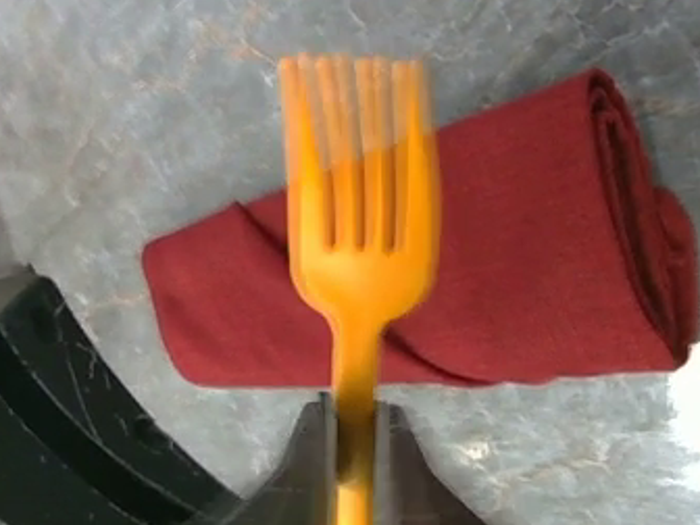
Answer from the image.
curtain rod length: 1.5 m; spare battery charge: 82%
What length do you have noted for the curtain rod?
1.5 m
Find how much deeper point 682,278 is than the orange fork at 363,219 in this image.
about 124mm
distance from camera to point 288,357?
about 361mm
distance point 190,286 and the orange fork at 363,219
about 276mm
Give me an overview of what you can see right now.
I see an orange fork, blurred at its tines, pointing up the view between my gripper's fingers. Behind it, a folded dark red cloth lies on a grey surface. A black, curved object takes up the lower left corner.
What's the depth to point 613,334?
about 251mm
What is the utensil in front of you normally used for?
It is normally used for picking up food and eating it.
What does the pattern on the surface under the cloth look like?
It has a mottled, marble-like look with thin irregular veins.
